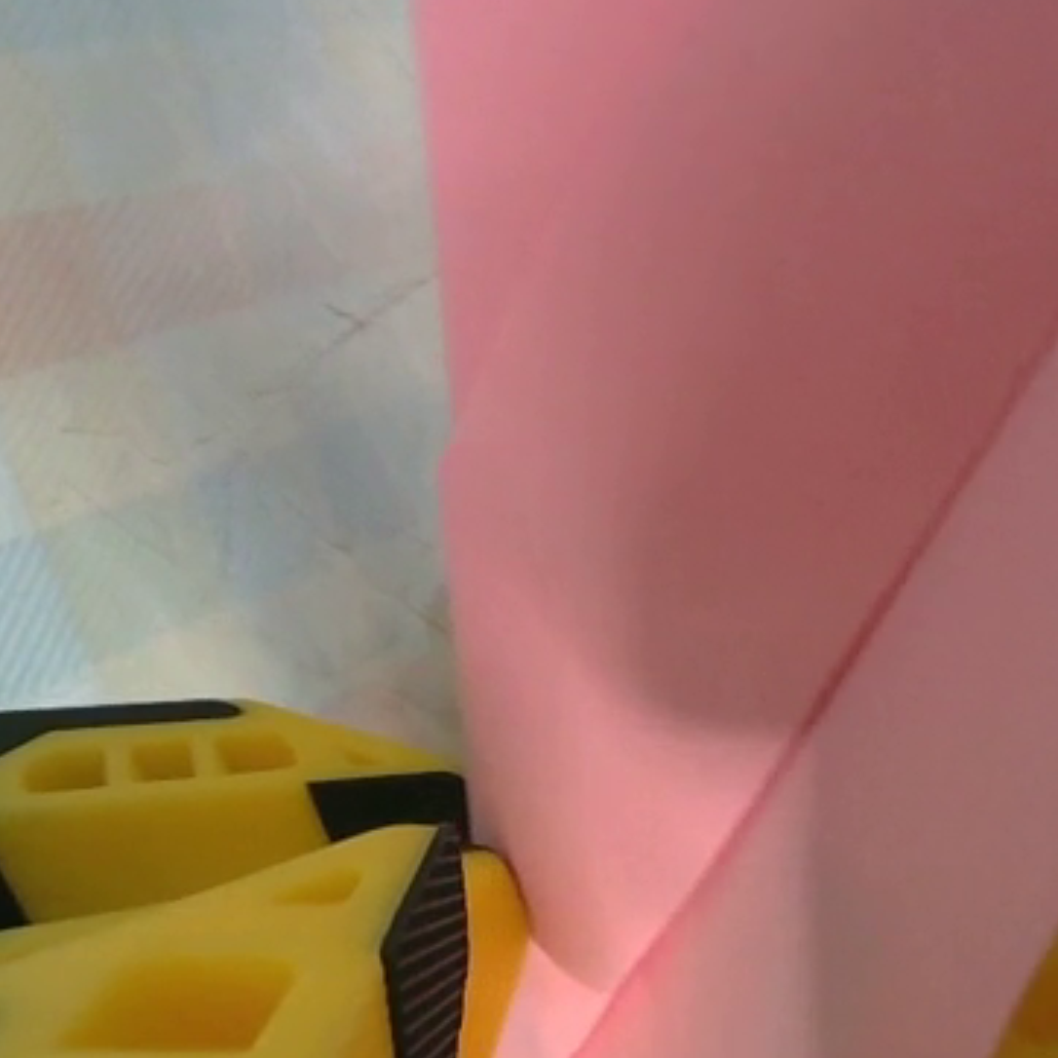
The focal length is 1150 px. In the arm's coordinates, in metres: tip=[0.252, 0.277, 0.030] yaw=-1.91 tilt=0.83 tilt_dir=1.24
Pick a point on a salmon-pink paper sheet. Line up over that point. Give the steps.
Salmon-pink paper sheet: pixel (948, 241)
Going straight down, the gripper lands at: (763, 784)
Error right in the picture ≈ 0.010 m
Error up in the picture ≈ 0.051 m
Picture right, in the arm's axes = (cos(yaw), sin(yaw)) = (cos(-1.91), sin(-1.91)) = (-0.333, -0.943)
Picture up, in the arm's axes = (-sin(yaw), cos(yaw)) = (0.943, -0.333)
Move = error right × picture right + error up × picture up = 0.010 × (-0.333, -0.943) + 0.051 × (0.943, -0.333) = (0.045, -0.026) m
Target = tip + move = (0.252, 0.277) + (0.045, -0.026) = (0.297, 0.251) m
Distance to move = √(0.045² + (-0.026)²) = 0.052 m
Already lined up (within 0.02 m)? 0.052 ≥ 0.02, so no
